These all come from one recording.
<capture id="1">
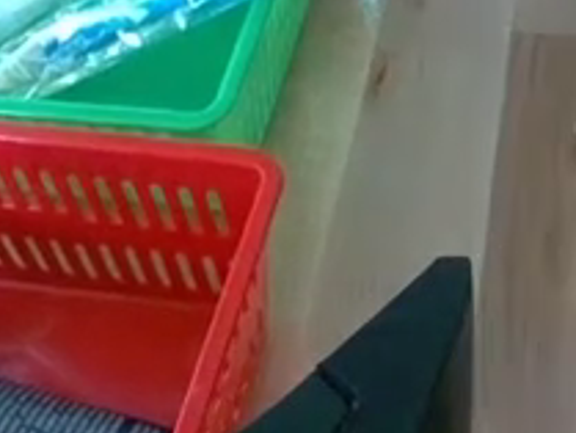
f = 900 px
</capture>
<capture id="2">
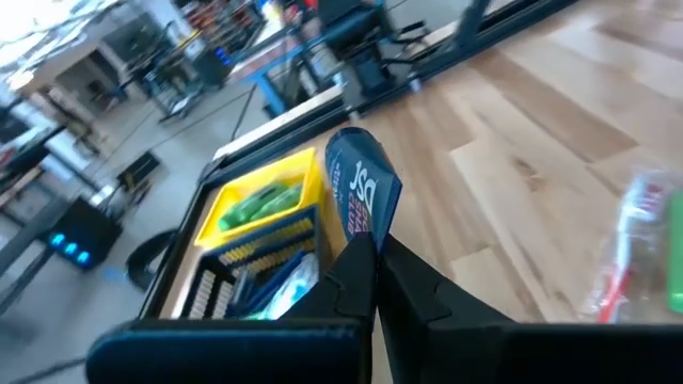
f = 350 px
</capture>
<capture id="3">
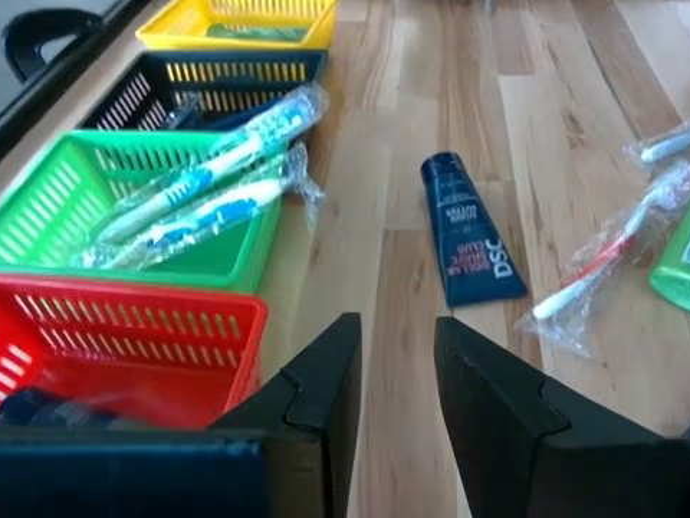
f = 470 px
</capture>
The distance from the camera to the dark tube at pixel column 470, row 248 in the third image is 0.269 m.
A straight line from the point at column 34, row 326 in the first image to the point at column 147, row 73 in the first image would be 0.088 m long.
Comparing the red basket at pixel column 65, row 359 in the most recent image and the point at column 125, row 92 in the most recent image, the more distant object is the point at column 125, row 92 in the most recent image.
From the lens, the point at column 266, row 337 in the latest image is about 0.256 m away.
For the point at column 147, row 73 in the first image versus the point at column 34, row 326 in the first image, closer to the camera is the point at column 34, row 326 in the first image.
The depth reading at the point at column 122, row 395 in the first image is 0.237 m.
